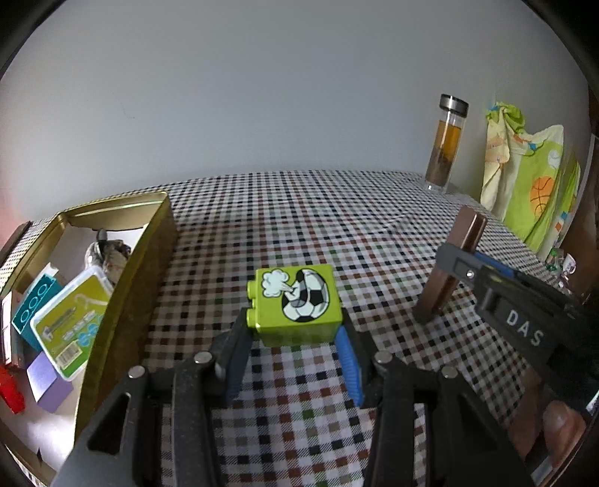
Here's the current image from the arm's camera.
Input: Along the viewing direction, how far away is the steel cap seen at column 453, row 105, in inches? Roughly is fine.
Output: Somewhere near 11 in.
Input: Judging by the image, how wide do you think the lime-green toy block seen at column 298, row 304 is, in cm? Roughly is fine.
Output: It measures about 4 cm.
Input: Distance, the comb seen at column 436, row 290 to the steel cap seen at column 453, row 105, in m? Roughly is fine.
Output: Close to 0.40 m.
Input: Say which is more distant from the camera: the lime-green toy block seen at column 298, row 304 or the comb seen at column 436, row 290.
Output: The comb lies farther out.
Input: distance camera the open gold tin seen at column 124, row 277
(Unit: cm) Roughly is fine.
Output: Maybe 12 cm.
